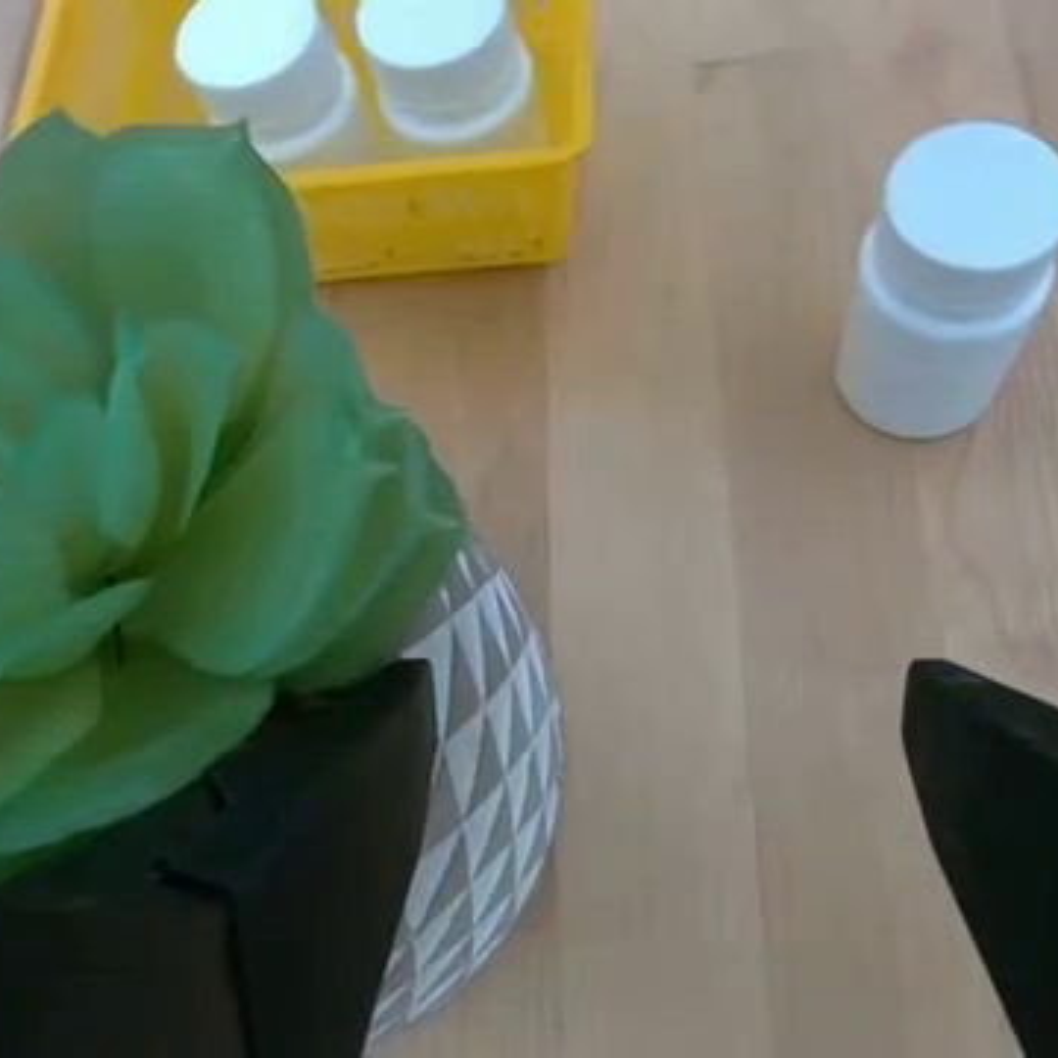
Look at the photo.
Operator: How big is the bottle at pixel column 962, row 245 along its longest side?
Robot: 74 mm
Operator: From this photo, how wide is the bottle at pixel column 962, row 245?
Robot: 38 mm
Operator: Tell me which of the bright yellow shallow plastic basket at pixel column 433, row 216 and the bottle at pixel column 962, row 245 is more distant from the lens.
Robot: the bright yellow shallow plastic basket
